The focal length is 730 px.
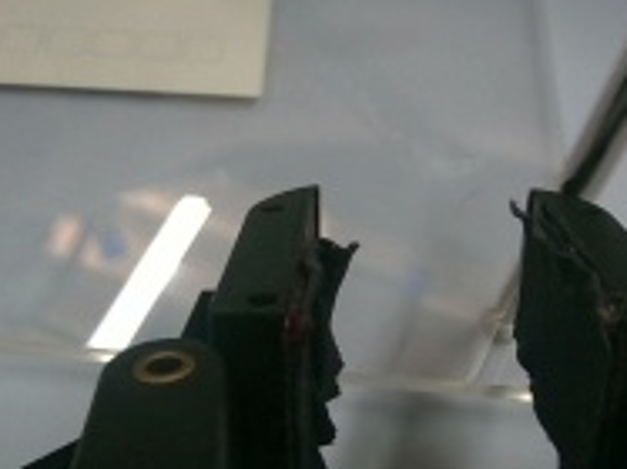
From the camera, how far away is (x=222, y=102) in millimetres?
171

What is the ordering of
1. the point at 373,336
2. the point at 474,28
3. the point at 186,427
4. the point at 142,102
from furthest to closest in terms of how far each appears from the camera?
the point at 474,28 → the point at 142,102 → the point at 373,336 → the point at 186,427

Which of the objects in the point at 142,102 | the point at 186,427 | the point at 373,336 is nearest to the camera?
the point at 186,427

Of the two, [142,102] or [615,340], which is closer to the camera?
[615,340]

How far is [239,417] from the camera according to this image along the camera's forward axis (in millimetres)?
77

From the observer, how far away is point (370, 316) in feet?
0.46

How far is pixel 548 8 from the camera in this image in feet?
0.65

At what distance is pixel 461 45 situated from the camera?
0.19m

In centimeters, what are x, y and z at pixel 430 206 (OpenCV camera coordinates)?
(2.5, -0.6, 15.5)

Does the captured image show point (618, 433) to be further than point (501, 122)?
No

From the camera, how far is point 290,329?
74mm

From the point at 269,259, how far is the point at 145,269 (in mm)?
64

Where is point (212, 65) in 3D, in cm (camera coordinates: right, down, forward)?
(-2.4, -4.1, 17.7)

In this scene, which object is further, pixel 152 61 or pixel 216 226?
pixel 152 61

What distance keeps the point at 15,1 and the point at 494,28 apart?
0.12 metres

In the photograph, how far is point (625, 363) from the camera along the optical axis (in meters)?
0.06

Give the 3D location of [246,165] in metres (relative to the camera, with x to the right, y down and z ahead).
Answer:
(-0.014, -0.015, 0.159)

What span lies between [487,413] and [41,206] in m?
0.10

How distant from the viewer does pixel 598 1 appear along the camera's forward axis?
7.96 inches

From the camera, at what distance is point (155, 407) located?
0.209 ft

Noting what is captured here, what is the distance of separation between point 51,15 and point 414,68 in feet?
0.30

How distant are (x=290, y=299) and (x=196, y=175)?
0.283 ft

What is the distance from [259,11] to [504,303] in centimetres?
10.1
